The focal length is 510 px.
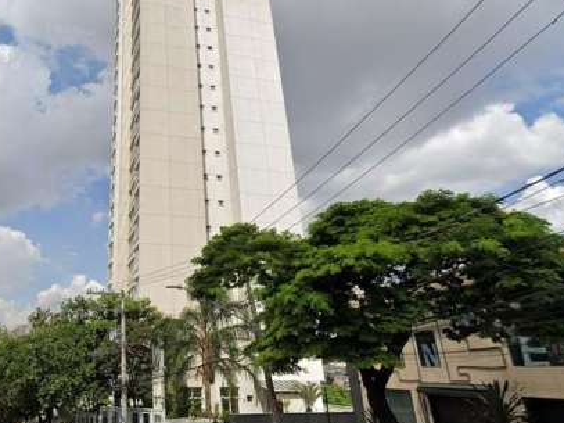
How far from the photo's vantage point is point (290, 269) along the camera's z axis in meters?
15.9

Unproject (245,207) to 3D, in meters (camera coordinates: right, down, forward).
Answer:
(-3.33, -0.40, 47.01)

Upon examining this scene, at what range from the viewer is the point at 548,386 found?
1850 cm

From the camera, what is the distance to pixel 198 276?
66.7ft

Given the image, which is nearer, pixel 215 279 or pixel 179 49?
pixel 215 279

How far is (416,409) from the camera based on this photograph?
2538 centimetres

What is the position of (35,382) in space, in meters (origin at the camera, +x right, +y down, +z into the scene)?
(-15.00, 10.36, 31.45)

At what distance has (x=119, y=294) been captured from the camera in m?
37.4

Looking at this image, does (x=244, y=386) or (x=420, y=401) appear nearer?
(x=420, y=401)

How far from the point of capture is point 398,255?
1283 centimetres

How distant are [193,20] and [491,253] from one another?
5059 cm

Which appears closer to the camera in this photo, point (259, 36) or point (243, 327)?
point (243, 327)

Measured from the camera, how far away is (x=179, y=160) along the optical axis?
48547mm

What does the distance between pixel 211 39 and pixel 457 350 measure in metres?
44.4

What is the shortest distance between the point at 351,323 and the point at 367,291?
0.98 m

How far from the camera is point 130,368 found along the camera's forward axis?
35.5m

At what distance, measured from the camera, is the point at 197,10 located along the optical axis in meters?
56.2

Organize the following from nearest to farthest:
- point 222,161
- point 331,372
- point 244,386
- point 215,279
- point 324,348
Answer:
point 324,348
point 215,279
point 244,386
point 222,161
point 331,372

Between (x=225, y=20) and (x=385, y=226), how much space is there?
152ft

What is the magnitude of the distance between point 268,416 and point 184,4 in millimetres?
43488

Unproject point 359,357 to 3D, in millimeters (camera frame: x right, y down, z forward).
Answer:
(2025, 3786, 13216)

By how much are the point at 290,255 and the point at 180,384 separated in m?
19.2

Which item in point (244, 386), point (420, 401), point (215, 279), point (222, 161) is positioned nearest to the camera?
point (215, 279)
